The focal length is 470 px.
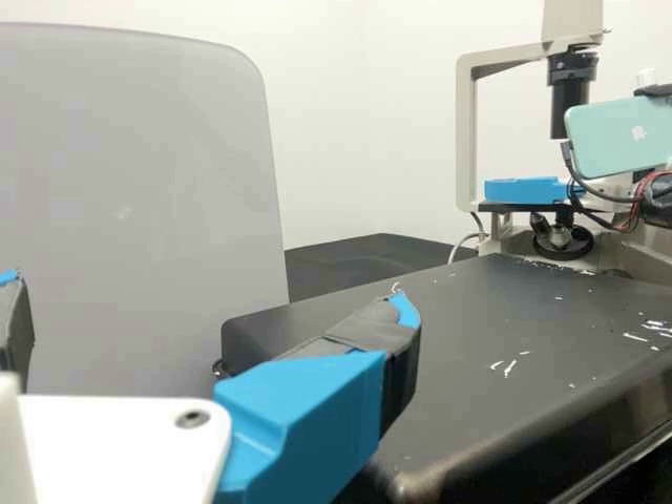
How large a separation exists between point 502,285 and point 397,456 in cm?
28.2

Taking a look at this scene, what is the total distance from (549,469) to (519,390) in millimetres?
46

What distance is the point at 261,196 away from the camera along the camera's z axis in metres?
0.457

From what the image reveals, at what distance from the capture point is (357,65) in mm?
1342

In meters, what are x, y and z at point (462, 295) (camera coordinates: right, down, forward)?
(0.122, 0.040, 0.446)

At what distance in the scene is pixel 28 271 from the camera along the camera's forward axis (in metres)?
0.343

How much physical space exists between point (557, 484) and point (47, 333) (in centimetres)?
35.1

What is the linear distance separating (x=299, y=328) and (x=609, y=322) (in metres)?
0.242

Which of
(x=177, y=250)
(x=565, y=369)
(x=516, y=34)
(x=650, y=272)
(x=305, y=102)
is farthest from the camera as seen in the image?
(x=305, y=102)

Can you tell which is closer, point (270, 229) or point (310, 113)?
point (270, 229)

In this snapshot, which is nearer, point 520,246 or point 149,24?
point 520,246

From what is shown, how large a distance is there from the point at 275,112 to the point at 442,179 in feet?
1.528

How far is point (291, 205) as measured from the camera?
4.186 feet

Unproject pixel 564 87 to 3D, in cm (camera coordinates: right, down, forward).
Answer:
(28.4, -20.5, 58.6)

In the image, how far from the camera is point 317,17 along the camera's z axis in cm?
125.7

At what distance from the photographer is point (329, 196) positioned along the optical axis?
133.9cm

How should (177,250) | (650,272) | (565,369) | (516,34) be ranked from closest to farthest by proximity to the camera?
(565,369)
(177,250)
(650,272)
(516,34)

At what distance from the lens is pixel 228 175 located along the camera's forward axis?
1.418ft

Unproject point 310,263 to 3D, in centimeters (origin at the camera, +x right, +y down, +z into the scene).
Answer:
(-5.6, 2.2, 112.8)

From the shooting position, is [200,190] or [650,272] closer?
[200,190]

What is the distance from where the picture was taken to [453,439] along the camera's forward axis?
0.779 ft

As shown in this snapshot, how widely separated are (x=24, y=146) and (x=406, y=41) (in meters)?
1.092

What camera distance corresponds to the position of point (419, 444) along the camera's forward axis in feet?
0.775
